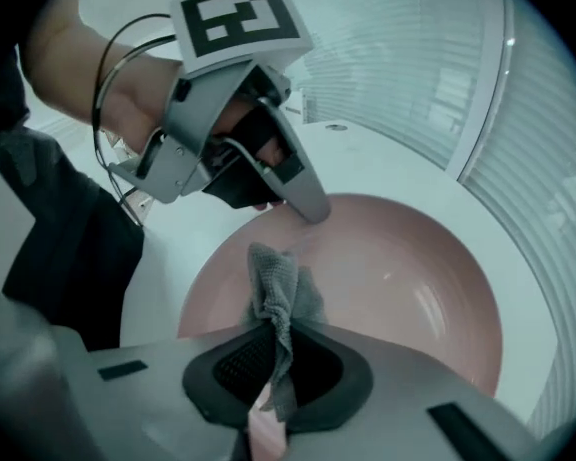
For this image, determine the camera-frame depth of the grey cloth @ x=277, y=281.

Approximately 10.3 cm

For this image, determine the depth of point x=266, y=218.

Approximately 14.5 cm

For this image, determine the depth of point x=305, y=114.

Approximately 67.1 cm

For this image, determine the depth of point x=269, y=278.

Approximately 10.3 cm

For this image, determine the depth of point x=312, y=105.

Approximately 62.8 cm

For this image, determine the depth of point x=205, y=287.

Approximately 11.5 cm

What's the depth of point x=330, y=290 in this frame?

Approximately 12.3 cm

